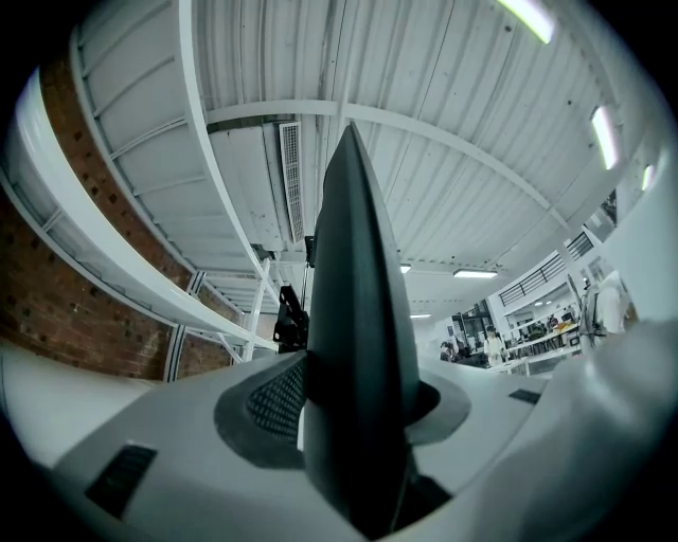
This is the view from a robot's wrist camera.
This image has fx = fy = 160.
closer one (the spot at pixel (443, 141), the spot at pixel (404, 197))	The spot at pixel (443, 141).
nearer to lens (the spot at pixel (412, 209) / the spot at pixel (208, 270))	The spot at pixel (208, 270).
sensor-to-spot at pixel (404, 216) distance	190 cm.
